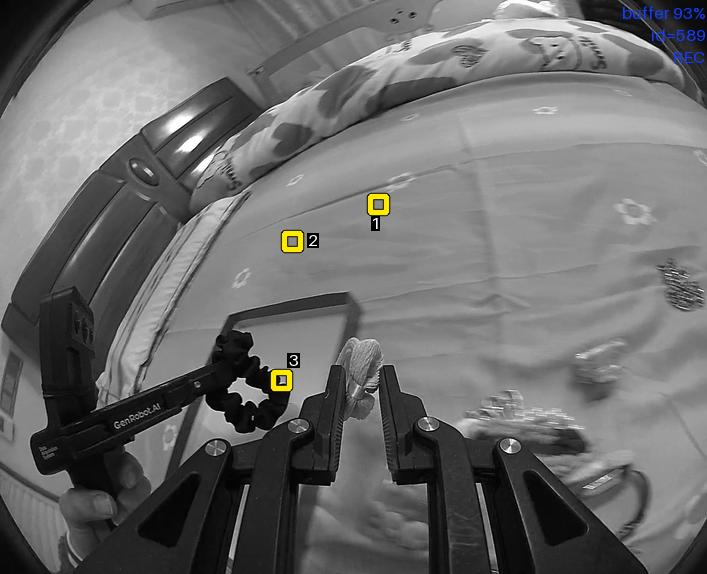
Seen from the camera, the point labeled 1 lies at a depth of 15 inches.
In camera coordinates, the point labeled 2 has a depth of 17 inches.
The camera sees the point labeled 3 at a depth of 11 inches.
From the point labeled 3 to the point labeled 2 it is 10 inches.
